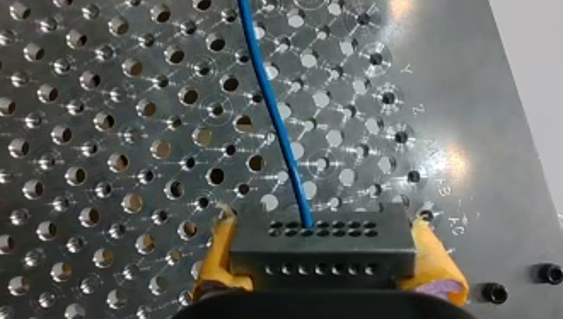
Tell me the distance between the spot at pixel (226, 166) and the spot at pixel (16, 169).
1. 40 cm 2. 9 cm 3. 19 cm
2
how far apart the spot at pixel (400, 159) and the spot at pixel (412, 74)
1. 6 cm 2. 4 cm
2
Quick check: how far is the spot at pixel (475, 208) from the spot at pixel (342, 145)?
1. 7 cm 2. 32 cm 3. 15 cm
1
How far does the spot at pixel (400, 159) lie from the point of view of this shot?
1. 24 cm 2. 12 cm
1
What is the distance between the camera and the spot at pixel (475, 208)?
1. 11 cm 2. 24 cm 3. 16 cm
2
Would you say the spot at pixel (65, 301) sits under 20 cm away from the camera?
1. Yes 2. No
2
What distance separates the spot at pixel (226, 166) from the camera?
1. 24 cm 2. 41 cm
1
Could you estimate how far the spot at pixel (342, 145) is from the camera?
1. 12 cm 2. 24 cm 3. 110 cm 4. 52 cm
2
